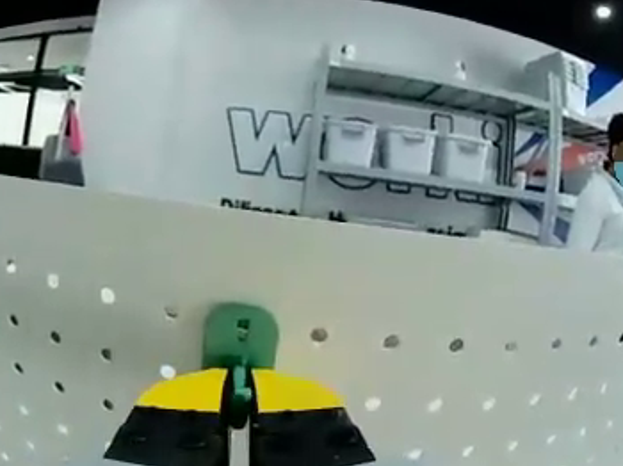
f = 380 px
Depth estimate for point (x=166, y=48), please. Use feet. Number only. 7.2
Find the distance between point (x=269, y=461) and the camera. Use feet. Number only. 0.2
Tell me the distance from the viewpoint to point (x=408, y=102). Use feet. Number only. 8.1
Distance of point (x=481, y=134) from the lens (feet)? Number only. 8.3
What is the Euclidean distance between point (x=264, y=109) and point (x=525, y=111) (feet)? Number only. 5.9
closest to cam between point (x=264, y=109) and point (x=428, y=77)? point (x=428, y=77)
Work out how far point (x=525, y=111) is from the camera's viewpoint. Use feet. Number only. 7.0
